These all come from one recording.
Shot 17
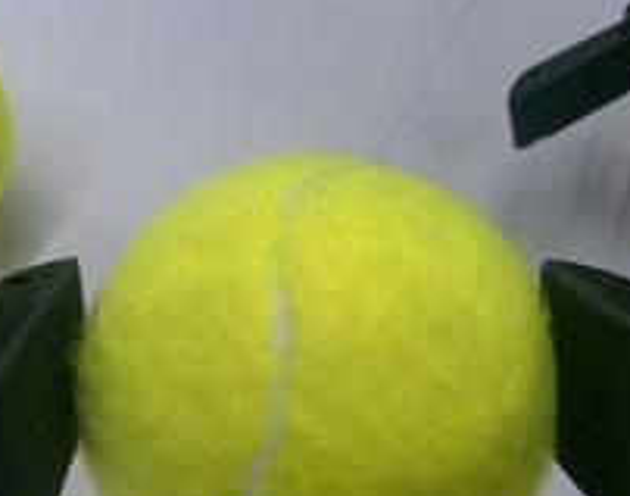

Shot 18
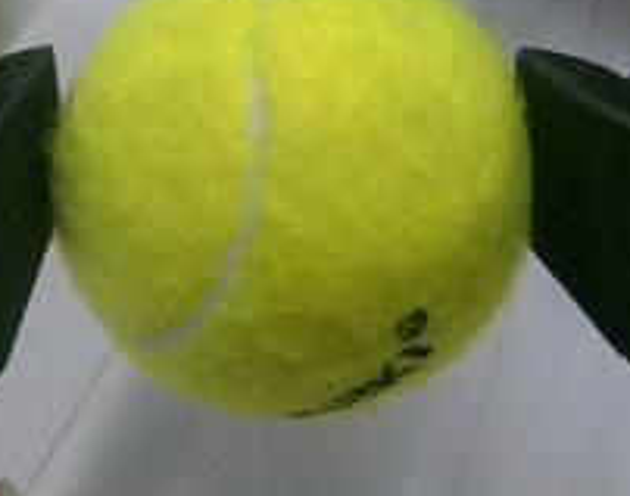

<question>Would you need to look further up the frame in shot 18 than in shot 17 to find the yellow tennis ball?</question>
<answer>yes</answer>
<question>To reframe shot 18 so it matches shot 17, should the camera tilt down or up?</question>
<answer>up</answer>
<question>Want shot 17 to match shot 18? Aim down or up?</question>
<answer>down</answer>
